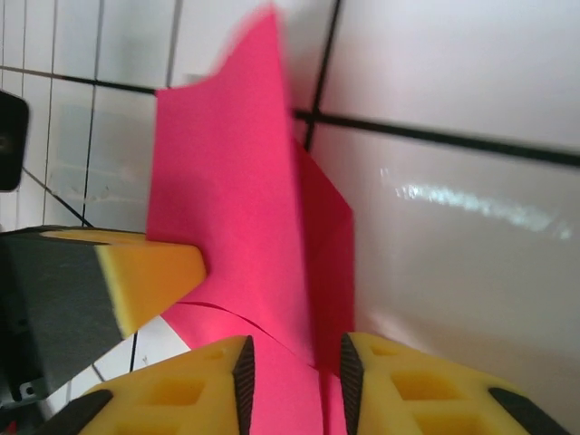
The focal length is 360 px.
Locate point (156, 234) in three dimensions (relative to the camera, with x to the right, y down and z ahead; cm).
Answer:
(-6.0, 0.6, 16.2)

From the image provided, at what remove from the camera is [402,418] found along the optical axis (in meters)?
0.055

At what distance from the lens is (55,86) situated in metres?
0.306

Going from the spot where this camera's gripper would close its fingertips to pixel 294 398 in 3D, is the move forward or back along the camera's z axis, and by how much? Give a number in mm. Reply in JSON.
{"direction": "forward", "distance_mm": 32}

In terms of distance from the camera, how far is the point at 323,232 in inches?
4.57

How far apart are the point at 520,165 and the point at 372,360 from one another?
0.056 m

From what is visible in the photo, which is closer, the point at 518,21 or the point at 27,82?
the point at 518,21

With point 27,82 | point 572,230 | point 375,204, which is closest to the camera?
point 572,230

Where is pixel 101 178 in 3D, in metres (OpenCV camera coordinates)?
(-0.128, -0.030, 0.243)

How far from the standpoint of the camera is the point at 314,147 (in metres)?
0.122

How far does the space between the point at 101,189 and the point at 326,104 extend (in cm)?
19.0

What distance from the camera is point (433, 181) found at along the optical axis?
96mm

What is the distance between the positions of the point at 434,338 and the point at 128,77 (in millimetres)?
214

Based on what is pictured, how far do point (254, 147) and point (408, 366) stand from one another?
0.083 metres

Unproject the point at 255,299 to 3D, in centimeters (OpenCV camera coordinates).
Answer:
(-1.3, 3.0, 13.6)

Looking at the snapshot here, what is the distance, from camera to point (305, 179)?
0.119 m

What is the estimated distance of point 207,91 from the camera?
140 mm

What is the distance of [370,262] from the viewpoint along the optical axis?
0.109 m

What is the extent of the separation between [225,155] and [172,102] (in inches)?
1.71

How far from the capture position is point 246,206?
0.430ft

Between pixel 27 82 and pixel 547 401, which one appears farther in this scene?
pixel 27 82

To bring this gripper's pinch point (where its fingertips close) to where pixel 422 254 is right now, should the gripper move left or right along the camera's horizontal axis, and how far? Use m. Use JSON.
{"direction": "right", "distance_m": 0.035}

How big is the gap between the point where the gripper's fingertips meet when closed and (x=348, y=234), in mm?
40

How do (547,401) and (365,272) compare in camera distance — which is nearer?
(547,401)

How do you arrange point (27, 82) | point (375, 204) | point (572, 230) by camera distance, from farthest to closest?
point (27, 82) → point (375, 204) → point (572, 230)

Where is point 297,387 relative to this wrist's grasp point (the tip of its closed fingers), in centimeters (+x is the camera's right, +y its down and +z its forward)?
(0.1, 2.4, 3.1)

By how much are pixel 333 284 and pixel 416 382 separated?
0.047m
